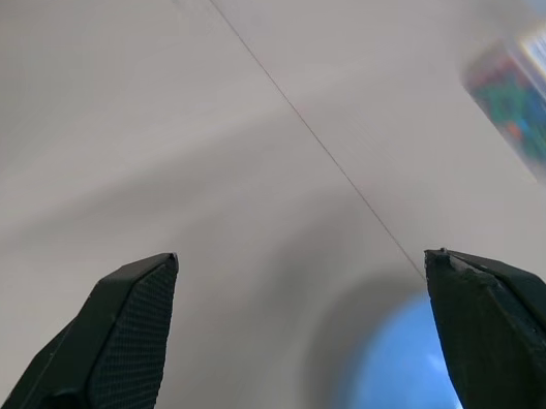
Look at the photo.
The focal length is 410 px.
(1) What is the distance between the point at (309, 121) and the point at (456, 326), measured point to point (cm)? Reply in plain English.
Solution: Straight-line distance, the point at (309, 121) to the point at (456, 326): 21.9 cm.
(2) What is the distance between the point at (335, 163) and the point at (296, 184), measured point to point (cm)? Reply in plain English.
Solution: Straight-line distance, the point at (335, 163) to the point at (296, 184): 3.9 cm.
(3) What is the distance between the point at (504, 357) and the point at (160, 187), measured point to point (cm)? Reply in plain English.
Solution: Straight-line distance, the point at (504, 357) to the point at (160, 187): 18.3 cm.
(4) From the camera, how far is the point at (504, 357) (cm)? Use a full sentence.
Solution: Looking through the camera, the point at (504, 357) is about 6.7 cm away.
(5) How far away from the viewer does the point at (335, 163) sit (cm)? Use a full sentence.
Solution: From the viewpoint of this photo, the point at (335, 163) is 28.2 cm away.
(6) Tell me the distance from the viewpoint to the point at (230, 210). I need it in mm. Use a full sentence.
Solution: Measured from the camera, the point at (230, 210) is 230 mm away.
